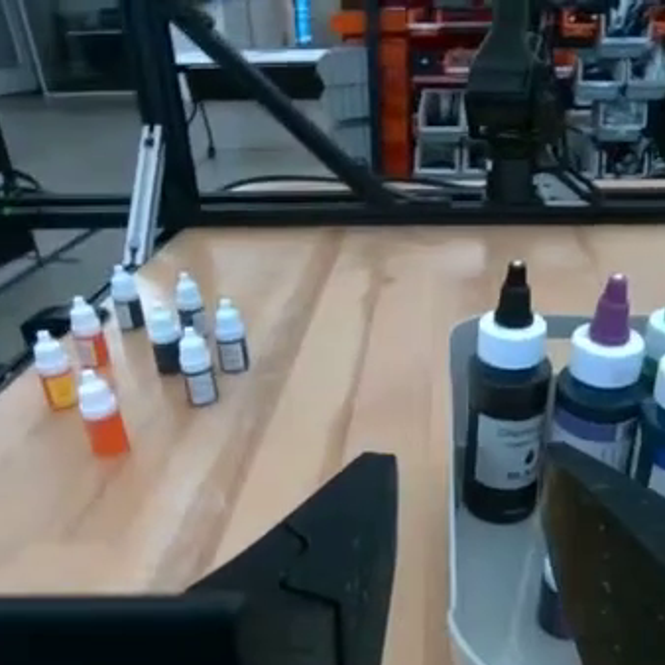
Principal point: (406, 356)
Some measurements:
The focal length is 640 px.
Operator: Hey, could you tell me where the tiny white-capped bottle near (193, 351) sits relative to the gripper camera? Give me x, y, z in inches, with the axes defined as x right, y down, z forward.
Robot: [-5.0, -0.1, 14.7]
